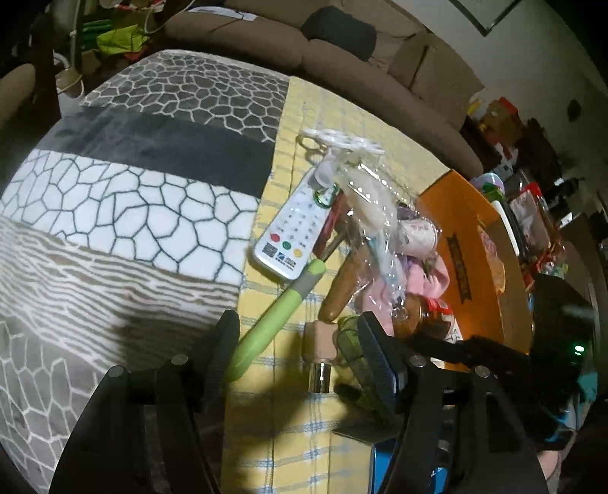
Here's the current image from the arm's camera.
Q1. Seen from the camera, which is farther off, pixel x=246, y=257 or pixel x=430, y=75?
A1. Pixel x=430, y=75

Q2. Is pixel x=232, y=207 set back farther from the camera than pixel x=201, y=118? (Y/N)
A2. N

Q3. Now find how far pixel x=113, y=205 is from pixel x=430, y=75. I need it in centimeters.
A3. Around 171.1 centimeters

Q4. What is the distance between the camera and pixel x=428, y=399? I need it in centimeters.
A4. Around 5.6 centimeters

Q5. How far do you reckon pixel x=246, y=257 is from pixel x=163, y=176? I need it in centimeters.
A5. Around 11.8 centimeters

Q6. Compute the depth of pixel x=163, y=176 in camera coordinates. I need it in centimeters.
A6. Around 19.4 centimeters

